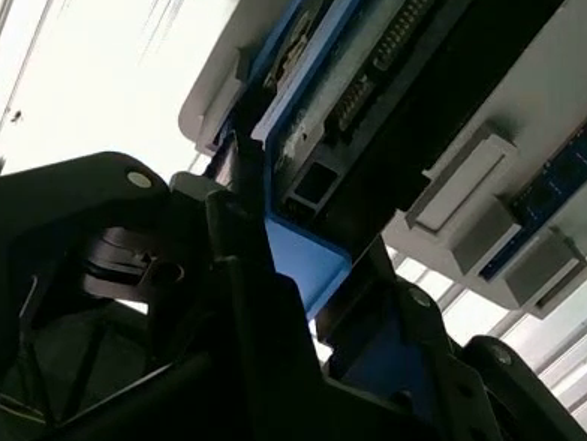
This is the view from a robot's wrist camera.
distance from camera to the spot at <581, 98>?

I'd say 26.5 centimeters.

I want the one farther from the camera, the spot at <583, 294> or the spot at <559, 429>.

Looks like the spot at <583, 294>.

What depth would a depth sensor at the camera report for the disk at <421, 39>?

Looks like 10.2 centimeters.

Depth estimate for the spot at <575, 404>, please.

That's 37.2 centimeters.

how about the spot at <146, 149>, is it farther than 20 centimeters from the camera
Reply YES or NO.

YES.

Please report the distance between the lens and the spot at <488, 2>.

9.7 centimeters, roughly.

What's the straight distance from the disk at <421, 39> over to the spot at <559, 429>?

I get 7.1 centimeters.

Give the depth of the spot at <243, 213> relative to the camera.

That's 11.3 centimeters.

